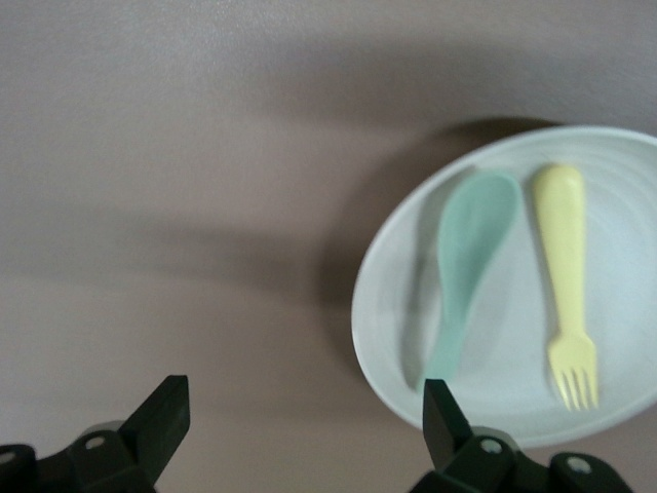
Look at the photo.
Only counting the approach direction, the fork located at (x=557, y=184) is forward of the fingertip plane by 1.8 inches.
For the fingers to line up with the fork, the hand should shift 5.0 inches to the right.
The sideways and vertical offset from the gripper's axis to the spoon is 3.4 inches to the right and 3.1 inches up.
From the wrist cam's viewpoint, getting the tool on the fork means going up.
Relative to the jaws, the side-to-side position of the plate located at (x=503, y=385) is 5.0 inches to the right.
The axial distance from the jaws to the plate is 3.9 inches.
